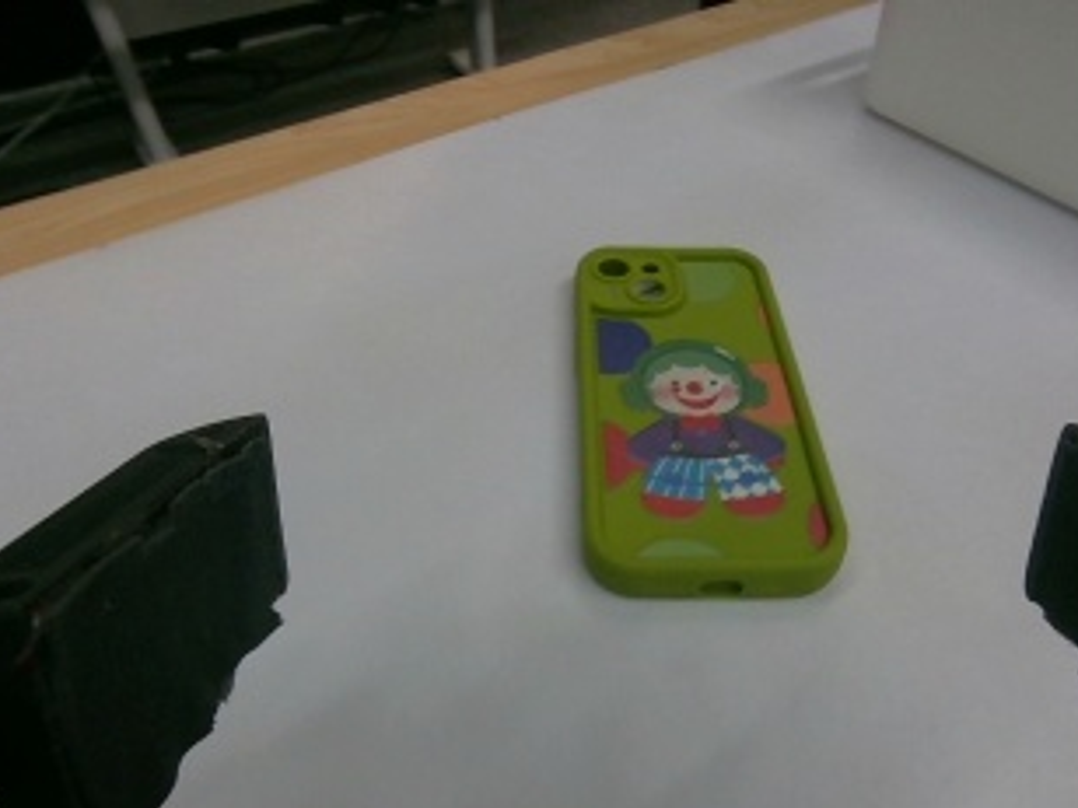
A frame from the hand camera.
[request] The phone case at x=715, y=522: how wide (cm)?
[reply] ~7.3 cm
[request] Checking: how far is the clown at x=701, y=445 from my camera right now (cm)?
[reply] ~23.7 cm
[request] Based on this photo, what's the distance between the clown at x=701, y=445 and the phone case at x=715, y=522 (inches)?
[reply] ~1.1 in
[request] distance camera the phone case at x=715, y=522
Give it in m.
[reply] ~0.218 m
